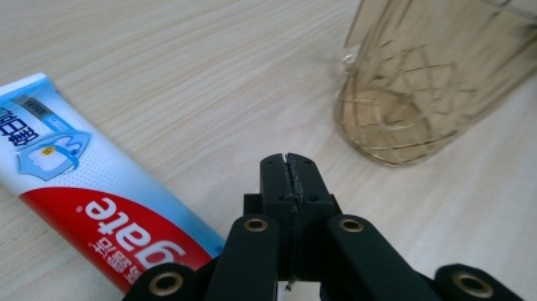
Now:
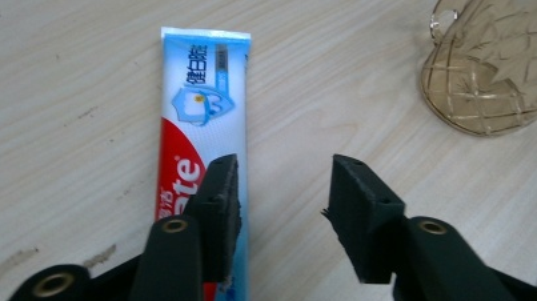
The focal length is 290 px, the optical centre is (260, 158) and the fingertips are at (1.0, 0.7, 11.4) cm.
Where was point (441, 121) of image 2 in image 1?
[357, 153]
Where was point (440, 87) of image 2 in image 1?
[351, 119]
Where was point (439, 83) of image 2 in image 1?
[350, 115]
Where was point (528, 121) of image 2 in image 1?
[433, 150]
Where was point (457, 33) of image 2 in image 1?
[359, 68]
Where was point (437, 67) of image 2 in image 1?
[348, 99]
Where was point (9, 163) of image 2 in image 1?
out of view
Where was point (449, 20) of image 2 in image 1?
[356, 54]
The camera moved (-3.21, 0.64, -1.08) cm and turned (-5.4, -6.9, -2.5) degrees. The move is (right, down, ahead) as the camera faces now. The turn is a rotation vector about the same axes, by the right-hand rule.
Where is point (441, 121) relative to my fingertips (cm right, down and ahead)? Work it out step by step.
Same point in image 1: (357, 153)
Lens distortion: small
Corrected for the turn = (357, 153) rotated by (5.4, 6.9, 2.5) degrees = (399, 130)
Parallax in x = 399 − 441 = -42 px
Pixels from centre = 399 − 260 = 139 px
Depth = (focal length × move right − pixels from centre × move ahead) ÷ parallax = (290 × (-3.21) − 139 × (-1.08)) ÷ (-42) = (-930.9 − (-150.12)) ÷ (-42) = -780.78 ÷ (-42) = 18.6 cm
Right of the camera ≈ 11.8 cm
Down from the camera ≈ -2.4 cm
From the fingertips = (right, down, depth) − fingertips = (11.8, -2.4, 18.6) − (1.0, 0.7, 11.4) = (10.8, -3.1, 7.2) cm
Would the fingertips close on that exact spot? no
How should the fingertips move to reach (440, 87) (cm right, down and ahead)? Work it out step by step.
Same point in image 1: (351, 119)
Lens distortion: small
Corrected for the turn = (351, 119) rotated by (5.4, 6.9, 2.5) degrees = (395, 93)
Parallax in x = 395 − 440 = -45 px
Pixels from centre = 395 − 260 = 135 px
Depth = (focal length × move right − pixels from centre × move ahead) ÷ parallax = (290 × (-3.21) − 135 × (-1.08)) ÷ (-45) = (-930.9 − (-145.8)) ÷ (-45) = -785.1 ÷ (-45) = 17.4 cm
Right of the camera = (x − centre x) × depth ÷ focal length = (440 − 260) × 17.4 ÷ 290 = 10.8 cm
Down from the camera = (y − centre y) × depth ÷ focal length = (87 − 158) × 17.4 ÷ 290 = -4.3 cm
From the fingertips = (right, down, depth) − fingertips = (10.8, -4.3, 17.4) − (1.0, 0.7, 11.4) = (9.8, -5.0, 6.0) cm
Would the fingertips close on that exact spot? no
